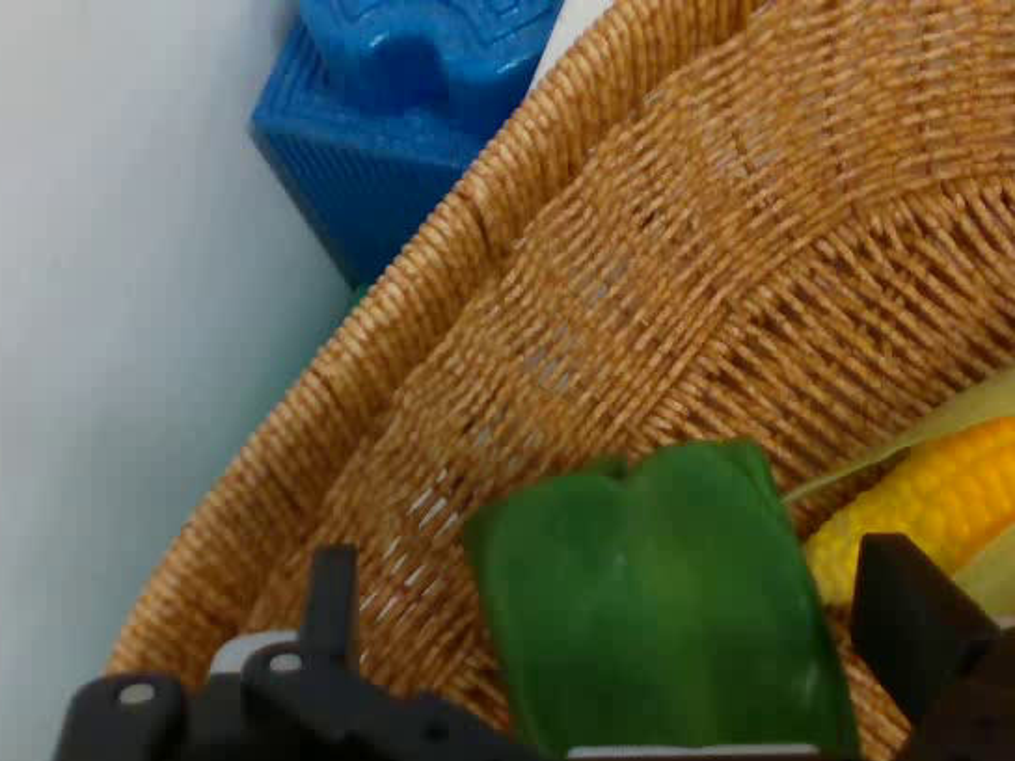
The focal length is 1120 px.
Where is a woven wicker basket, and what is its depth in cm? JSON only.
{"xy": [740, 224], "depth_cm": 27.3}
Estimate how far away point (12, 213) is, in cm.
38.5
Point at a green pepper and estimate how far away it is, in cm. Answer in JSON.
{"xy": [649, 590], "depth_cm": 19.6}
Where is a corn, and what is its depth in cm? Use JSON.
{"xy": [947, 497], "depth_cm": 21.8}
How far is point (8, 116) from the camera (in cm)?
37.2
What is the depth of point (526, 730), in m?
0.197
